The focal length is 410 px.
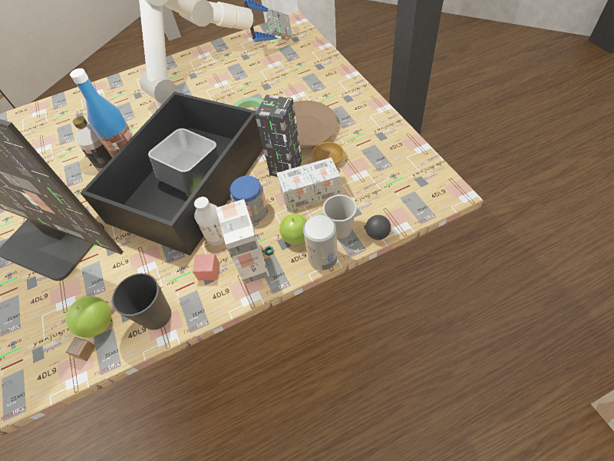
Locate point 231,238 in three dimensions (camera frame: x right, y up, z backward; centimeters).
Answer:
(-14.3, -1.5, -78.2)

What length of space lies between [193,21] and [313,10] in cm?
90.6

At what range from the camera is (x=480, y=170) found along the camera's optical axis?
2.101 metres

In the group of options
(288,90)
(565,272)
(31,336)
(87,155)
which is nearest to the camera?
(31,336)

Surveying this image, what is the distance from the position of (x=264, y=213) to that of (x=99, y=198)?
371mm

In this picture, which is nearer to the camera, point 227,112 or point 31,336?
point 31,336

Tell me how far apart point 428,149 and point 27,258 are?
3.383 feet

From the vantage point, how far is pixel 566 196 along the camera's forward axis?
6.441 ft

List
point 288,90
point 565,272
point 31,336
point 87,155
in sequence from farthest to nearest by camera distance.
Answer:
point 565,272 → point 288,90 → point 87,155 → point 31,336

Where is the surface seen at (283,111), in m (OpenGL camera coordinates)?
(-0.052, 0.263, -0.915)

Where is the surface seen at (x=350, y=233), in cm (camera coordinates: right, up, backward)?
(10.0, -0.6, -95.8)

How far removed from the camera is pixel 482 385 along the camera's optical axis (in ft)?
5.001

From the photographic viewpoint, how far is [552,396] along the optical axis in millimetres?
1483

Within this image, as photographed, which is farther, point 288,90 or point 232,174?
point 288,90

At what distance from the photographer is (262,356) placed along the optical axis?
1.661 meters

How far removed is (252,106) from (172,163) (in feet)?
1.045

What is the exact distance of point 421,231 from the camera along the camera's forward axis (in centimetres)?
95.8

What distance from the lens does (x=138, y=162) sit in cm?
107.4

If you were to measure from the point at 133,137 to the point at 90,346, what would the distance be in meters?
0.508

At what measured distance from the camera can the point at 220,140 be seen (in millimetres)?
1176

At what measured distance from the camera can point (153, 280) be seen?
32.56 inches

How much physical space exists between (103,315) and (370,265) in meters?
1.226
